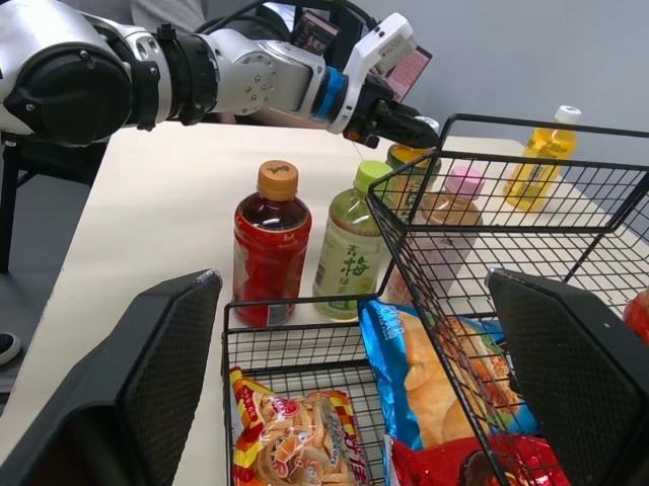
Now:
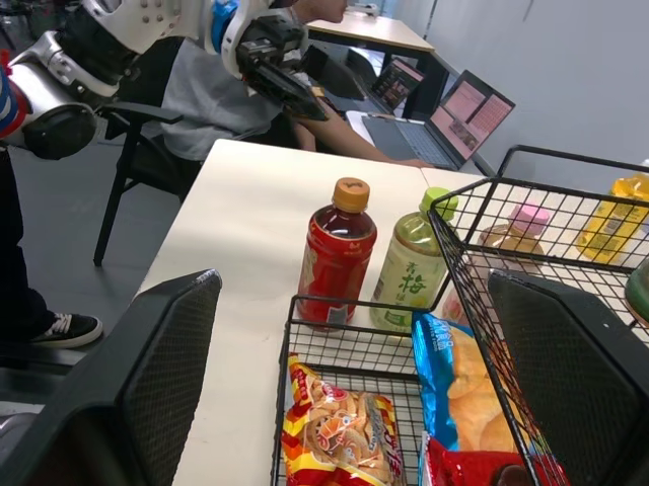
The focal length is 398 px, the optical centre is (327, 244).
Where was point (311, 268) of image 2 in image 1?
[244, 266]
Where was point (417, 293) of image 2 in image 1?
[361, 274]
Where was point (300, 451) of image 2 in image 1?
[256, 484]
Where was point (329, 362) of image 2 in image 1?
[276, 364]
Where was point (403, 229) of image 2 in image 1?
[338, 210]
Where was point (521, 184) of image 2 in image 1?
[462, 156]
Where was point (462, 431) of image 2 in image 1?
[424, 424]
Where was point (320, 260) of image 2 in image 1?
[253, 257]
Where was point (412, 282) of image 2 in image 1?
[354, 265]
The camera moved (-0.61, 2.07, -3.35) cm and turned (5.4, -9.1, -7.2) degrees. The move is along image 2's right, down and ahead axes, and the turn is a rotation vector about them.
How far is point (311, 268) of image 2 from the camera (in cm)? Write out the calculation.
Same point in image 1: (244, 266)
Lens distortion: small
Without the rotation = (244, 266) rotated by (-5.4, 9.1, 7.2) degrees = (303, 297)
Parallax in y = 297 - 268 = 29 px
Pixels from centre = 297 - 244 = 53 px
Depth = (focal length × move down - pixels from centre × move ahead) / parallax = (398 × 2.07 - 53 × (-3.35)) / 29 = (823.86 - (-177.55)) / 29 = 1001.41 / 29 = 34.5 cm
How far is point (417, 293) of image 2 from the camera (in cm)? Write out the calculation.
Same point in image 1: (361, 274)
Lens distortion: small
Without the rotation = (361, 274) rotated by (-5.4, 9.1, 7.2) degrees = (420, 322)
Parallax in y = 322 - 293 = 29 px
Pixels from centre = 322 - 244 = 78 px
Depth = (focal length × move down - pixels from centre × move ahead) / parallax = (398 × 2.07 - 78 × (-3.35)) / 29 = (823.86 - (-261.3)) / 29 = 1085.16 / 29 = 37.4 cm
